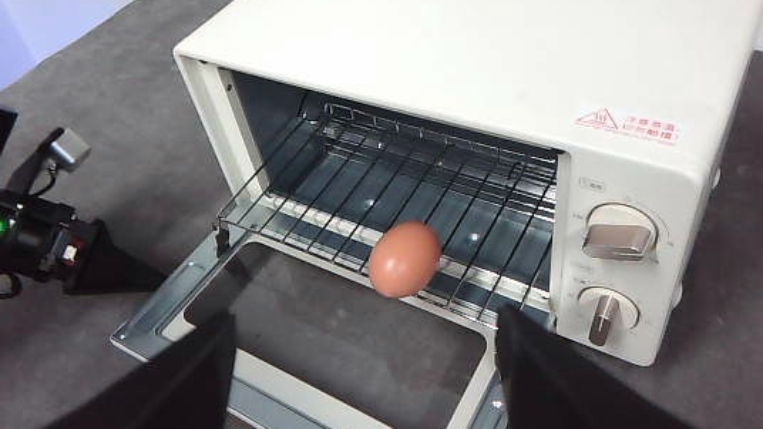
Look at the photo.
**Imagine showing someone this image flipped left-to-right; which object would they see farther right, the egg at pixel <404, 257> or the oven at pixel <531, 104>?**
The egg.

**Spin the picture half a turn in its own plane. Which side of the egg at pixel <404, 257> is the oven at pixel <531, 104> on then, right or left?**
Left.

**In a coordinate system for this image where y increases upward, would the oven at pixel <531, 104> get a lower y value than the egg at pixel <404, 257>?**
No.

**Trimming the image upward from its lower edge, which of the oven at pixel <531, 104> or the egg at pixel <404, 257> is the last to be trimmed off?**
The oven.

